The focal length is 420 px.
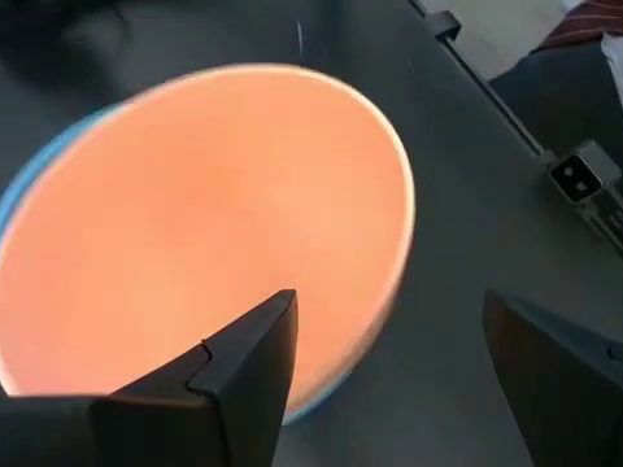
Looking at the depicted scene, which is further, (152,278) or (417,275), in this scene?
(417,275)

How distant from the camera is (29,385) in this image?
0.462ft

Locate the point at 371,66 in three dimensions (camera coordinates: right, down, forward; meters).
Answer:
(0.063, -0.172, 0.430)

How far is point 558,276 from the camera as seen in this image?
0.366 metres

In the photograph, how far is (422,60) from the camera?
43.4cm

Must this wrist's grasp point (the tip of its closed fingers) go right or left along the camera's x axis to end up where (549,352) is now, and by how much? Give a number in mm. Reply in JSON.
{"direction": "right", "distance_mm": 22}

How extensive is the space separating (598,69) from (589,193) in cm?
48.8

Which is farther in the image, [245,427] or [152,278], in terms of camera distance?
[152,278]

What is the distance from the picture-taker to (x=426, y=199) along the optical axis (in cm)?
38.7

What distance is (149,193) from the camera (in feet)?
0.627

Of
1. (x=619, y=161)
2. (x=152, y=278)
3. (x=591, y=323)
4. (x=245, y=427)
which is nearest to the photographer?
(x=245, y=427)

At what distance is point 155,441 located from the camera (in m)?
0.046

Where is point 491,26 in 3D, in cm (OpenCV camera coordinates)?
(65.9, -76.0, 147.9)

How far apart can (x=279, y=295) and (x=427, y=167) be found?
32.5 cm

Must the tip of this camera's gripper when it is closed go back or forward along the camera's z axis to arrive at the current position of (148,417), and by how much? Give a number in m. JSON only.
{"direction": "back", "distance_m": 0.063}

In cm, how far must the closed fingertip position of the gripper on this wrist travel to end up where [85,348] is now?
11.9

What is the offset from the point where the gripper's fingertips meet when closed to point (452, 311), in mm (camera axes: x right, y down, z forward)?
(102, 48, 248)

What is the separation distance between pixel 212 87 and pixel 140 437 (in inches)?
6.51

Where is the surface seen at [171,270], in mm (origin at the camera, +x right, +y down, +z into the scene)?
(-61, 16, 193)

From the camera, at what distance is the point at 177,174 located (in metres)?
0.194

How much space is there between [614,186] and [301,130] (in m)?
0.323

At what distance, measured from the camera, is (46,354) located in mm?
152

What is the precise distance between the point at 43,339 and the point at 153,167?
78 mm

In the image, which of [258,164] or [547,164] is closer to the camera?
[258,164]

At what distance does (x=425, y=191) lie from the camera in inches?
15.31

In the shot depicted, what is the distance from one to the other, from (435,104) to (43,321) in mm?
378

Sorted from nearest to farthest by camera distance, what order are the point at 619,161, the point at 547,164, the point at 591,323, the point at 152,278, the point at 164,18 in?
the point at 152,278, the point at 591,323, the point at 547,164, the point at 164,18, the point at 619,161
